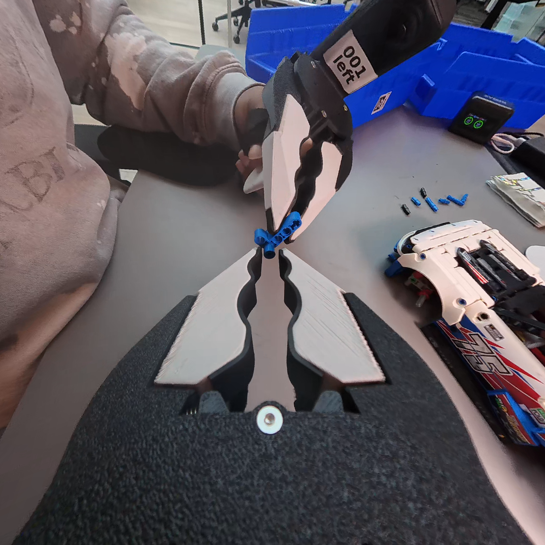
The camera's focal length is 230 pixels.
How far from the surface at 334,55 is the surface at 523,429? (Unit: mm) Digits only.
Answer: 313
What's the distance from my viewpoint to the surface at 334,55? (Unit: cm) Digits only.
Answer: 18.2
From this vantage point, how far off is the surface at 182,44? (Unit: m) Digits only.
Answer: 2.257
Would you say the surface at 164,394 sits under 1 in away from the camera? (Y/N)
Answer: N
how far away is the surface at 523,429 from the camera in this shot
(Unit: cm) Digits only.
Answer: 16.3
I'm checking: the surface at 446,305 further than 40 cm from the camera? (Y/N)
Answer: N
